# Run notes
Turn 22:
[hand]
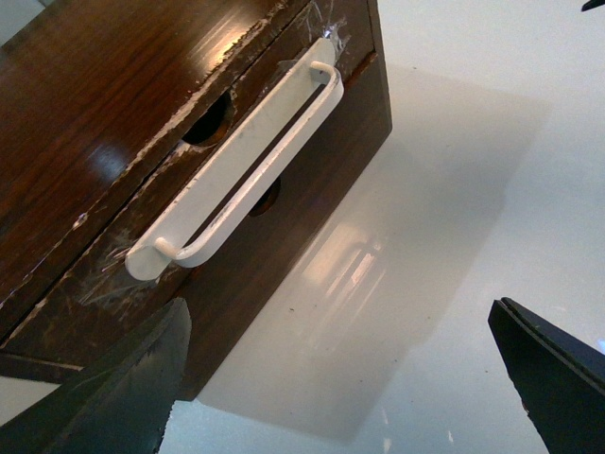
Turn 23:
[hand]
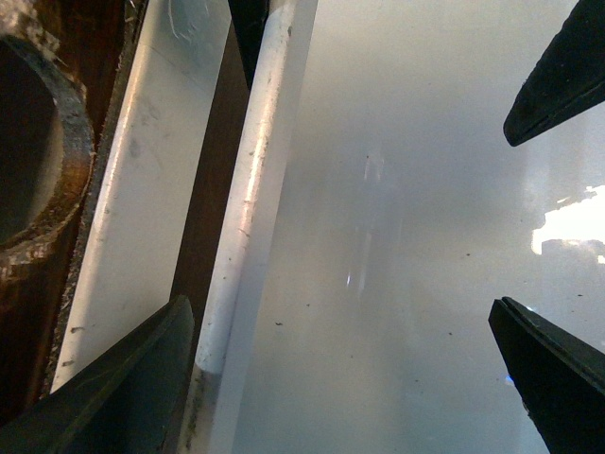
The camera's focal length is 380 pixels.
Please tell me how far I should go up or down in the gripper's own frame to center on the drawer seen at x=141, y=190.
3.4 cm up
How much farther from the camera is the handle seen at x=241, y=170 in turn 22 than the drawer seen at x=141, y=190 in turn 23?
16.0 cm
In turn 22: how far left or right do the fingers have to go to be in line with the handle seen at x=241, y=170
4.8 cm left
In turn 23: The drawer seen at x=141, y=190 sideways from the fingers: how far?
4.7 cm left
